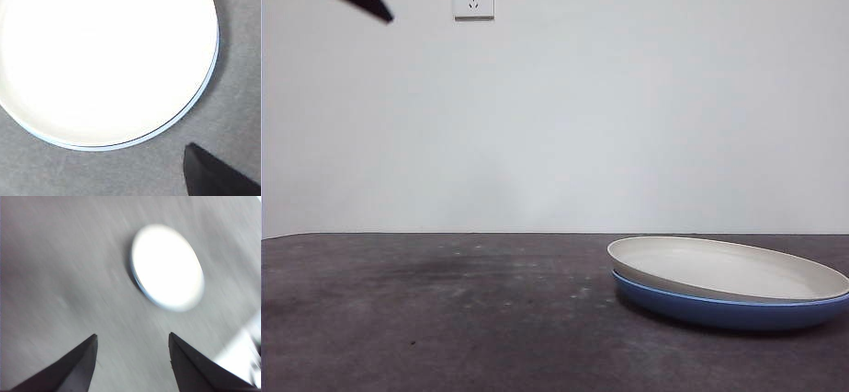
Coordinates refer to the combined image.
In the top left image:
From the blue plate at 205,75 to pixel 103,10 it is 4.6 inches.
In camera coordinates, pixel 70,165 has a depth of 14.1 inches.
As the crow flies, pixel 144,77 to pixel 116,191 is 3.9 inches.
The blue plate at 205,75 has a depth from the camera of 13.6 inches.
The camera sees the white plate at 99,30 at a depth of 15.2 inches.
Measured in 3D, the distance from pixel 225,54 to the white plate at 99,30 is 4.4 inches.
